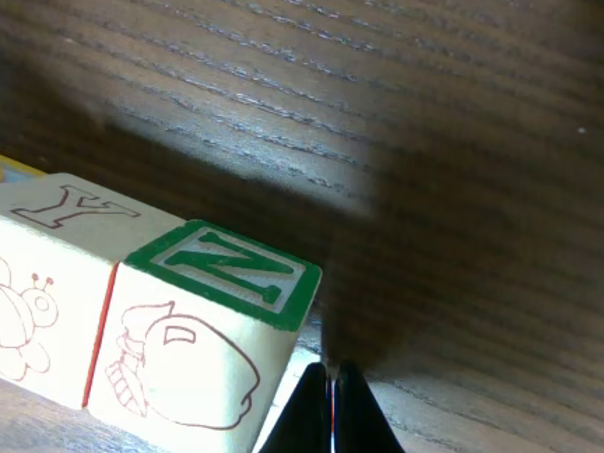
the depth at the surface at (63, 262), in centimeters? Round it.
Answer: 7
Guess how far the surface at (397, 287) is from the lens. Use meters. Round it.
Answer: 0.09
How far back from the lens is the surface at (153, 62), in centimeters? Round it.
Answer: 9
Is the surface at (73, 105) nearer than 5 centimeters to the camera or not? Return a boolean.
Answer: False
